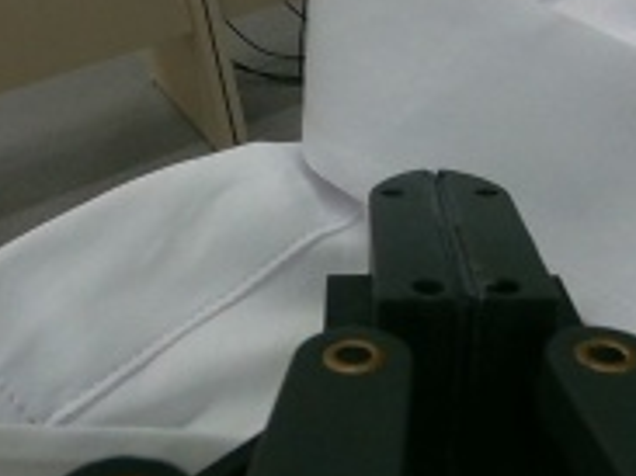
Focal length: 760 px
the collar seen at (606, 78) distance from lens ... 9.9 cm
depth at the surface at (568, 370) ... 6.8 cm
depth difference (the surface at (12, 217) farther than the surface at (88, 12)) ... 26.1 cm
